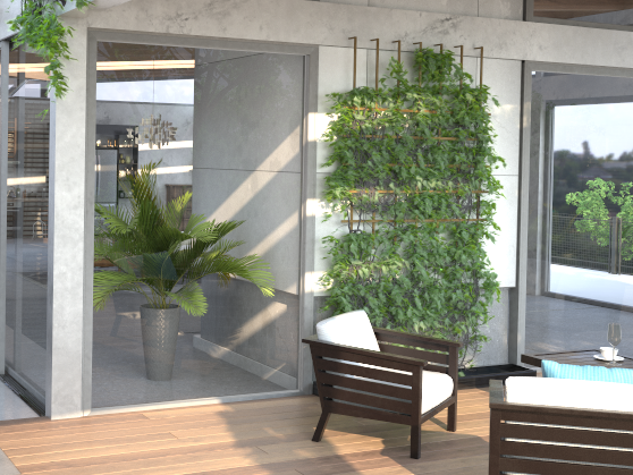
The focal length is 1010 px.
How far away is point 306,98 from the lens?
7560 millimetres

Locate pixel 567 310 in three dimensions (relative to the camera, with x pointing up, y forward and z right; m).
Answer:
(-0.62, 9.06, 2.18)

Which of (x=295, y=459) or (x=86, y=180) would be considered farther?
(x=86, y=180)

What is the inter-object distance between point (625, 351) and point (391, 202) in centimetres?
303

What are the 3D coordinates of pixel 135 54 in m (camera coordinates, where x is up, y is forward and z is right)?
(1.27, 6.86, -1.25)

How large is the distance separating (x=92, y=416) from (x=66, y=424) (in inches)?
10.2

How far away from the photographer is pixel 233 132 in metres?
7.29

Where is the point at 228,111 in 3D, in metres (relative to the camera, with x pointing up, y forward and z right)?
(0.92, 7.25, -0.64)

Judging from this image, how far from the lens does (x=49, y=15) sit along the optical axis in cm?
663

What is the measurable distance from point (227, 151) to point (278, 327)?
4.55 feet

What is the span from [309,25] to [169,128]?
1353 millimetres

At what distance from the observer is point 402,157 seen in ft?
25.2

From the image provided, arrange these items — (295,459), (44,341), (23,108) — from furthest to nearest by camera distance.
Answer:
(23,108) > (44,341) > (295,459)

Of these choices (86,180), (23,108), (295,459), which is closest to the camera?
(295,459)

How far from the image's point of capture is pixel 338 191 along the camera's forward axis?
7.46 m

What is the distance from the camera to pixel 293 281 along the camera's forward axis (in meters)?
7.64

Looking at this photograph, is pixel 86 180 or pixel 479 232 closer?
pixel 86 180

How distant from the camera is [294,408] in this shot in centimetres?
729

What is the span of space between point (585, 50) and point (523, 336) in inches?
99.3

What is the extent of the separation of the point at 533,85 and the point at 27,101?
166 inches

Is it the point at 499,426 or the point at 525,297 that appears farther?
the point at 525,297

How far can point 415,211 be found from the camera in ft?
25.8

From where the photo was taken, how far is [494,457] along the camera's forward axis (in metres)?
5.04
